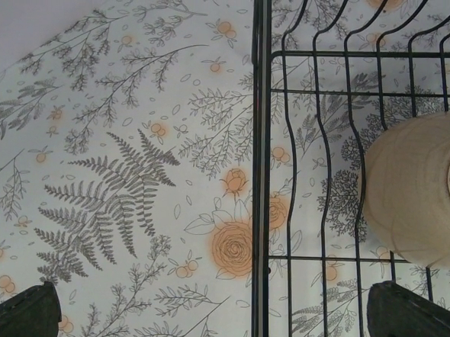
For the TCP to reach the dish rack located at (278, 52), what translation is needed in the TCP frame in inches?
Move 2.5 in right, 2.0 in up and 10.0 in forward.
